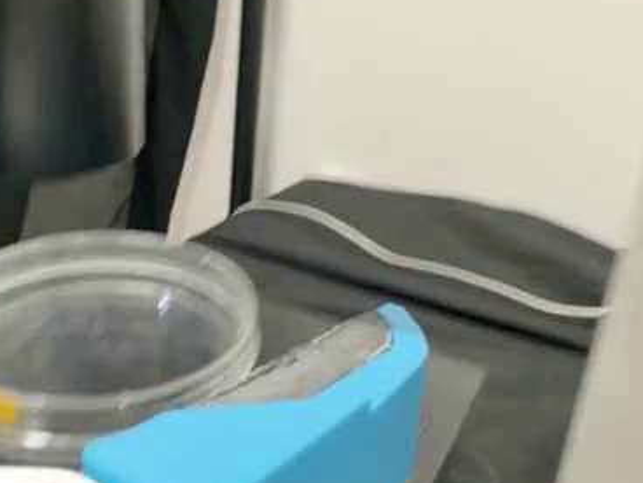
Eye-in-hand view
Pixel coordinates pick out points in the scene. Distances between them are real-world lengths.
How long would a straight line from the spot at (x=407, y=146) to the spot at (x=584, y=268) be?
0.242 metres
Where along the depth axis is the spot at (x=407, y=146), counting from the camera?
That's 0.910 metres.
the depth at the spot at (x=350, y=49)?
About 0.906 metres from the camera.
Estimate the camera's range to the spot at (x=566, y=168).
Estimated at 0.838 metres.
